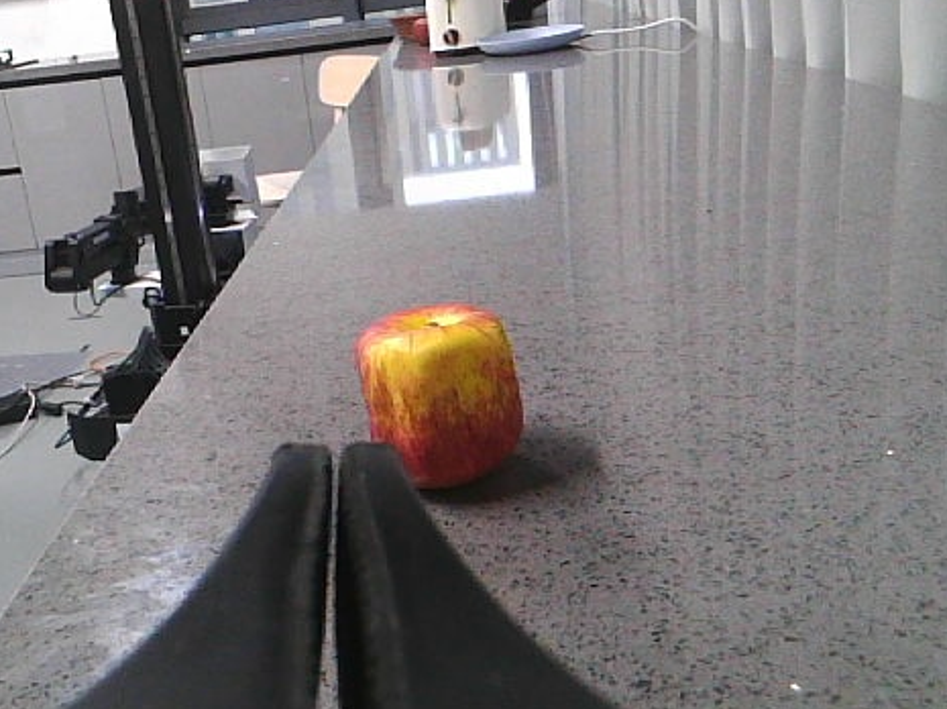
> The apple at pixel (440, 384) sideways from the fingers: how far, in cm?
Best guess: 4.1 cm to the right.
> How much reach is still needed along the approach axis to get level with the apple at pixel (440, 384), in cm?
That'd be 23.1 cm.
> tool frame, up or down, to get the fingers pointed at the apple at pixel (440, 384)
It's down in the gripper's frame.
